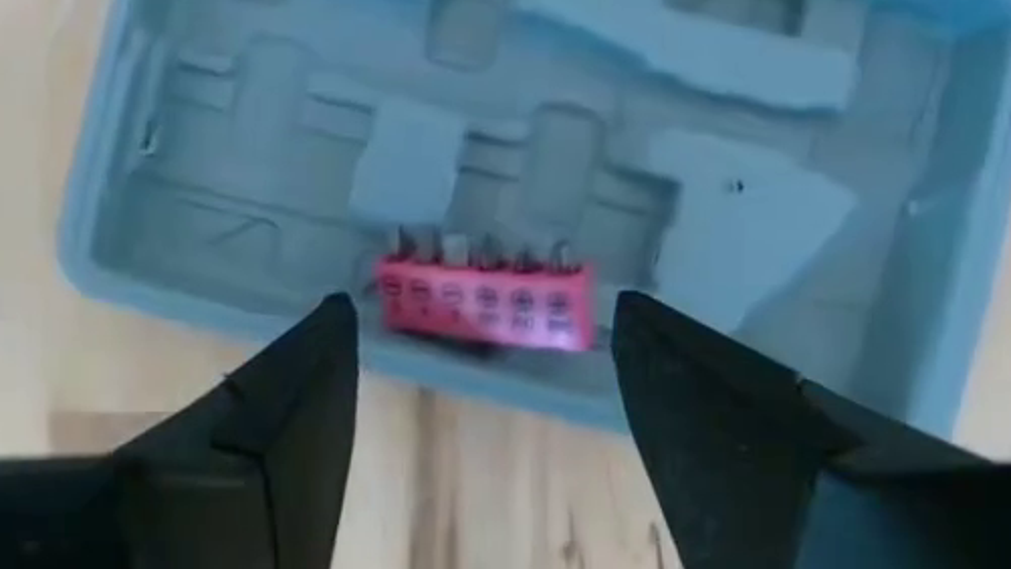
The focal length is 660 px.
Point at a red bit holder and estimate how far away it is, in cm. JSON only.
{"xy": [505, 307], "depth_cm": 13.8}
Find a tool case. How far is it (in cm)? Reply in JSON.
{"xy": [685, 65], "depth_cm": 14.9}
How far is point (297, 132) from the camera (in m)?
0.155
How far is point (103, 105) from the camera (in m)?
0.140
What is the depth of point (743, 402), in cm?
7.0
